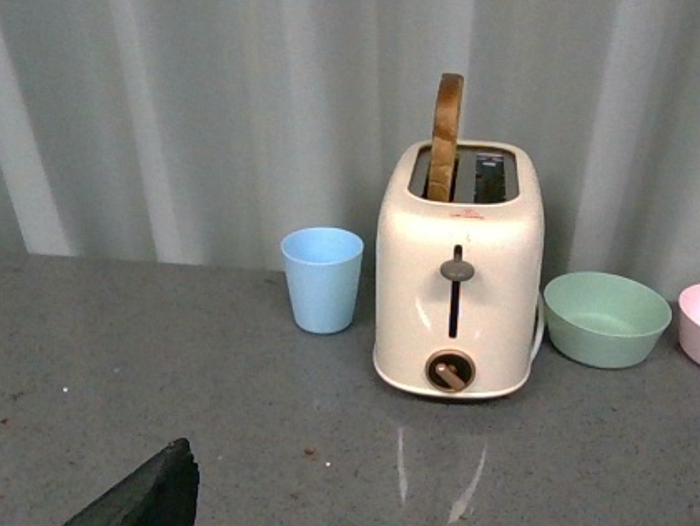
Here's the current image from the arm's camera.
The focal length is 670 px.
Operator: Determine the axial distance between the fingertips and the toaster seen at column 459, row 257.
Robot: 353 millimeters
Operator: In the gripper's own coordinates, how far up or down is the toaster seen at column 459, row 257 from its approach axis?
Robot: 124 millimeters down
